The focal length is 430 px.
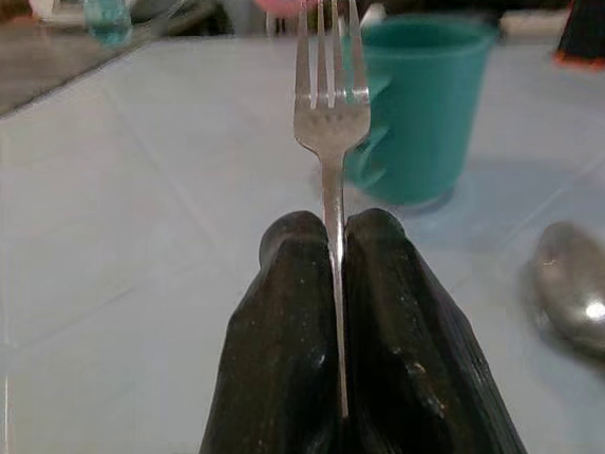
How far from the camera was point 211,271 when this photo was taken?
20.5 cm

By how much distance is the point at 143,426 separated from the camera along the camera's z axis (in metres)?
0.143

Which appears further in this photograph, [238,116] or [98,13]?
[98,13]

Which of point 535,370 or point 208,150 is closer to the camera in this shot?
point 535,370

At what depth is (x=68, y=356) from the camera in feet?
0.551

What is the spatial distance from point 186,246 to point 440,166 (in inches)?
5.36

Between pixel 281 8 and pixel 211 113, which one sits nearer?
pixel 211 113

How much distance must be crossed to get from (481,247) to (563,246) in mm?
36

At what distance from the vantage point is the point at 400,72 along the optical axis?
180 millimetres

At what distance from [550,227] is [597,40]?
0.315 meters

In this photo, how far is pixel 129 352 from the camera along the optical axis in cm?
16.9

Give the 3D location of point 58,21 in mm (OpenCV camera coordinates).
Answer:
(-438, -369, 749)

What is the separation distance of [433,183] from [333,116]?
118mm

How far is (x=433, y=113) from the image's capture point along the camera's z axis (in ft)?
0.622

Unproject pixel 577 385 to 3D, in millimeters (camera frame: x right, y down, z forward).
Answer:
(96, 55, 148)

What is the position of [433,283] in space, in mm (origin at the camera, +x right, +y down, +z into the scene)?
(21, 9, 69)

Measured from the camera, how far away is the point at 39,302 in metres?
0.193

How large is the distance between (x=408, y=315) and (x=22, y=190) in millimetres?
298

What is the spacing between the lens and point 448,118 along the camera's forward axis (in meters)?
0.192

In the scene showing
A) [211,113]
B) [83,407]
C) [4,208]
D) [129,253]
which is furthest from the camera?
[211,113]

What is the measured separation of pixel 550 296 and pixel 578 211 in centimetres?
8.8

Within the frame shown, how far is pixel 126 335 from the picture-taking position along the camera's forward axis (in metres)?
0.176

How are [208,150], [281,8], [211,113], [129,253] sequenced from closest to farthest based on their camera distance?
1. [129,253]
2. [208,150]
3. [211,113]
4. [281,8]
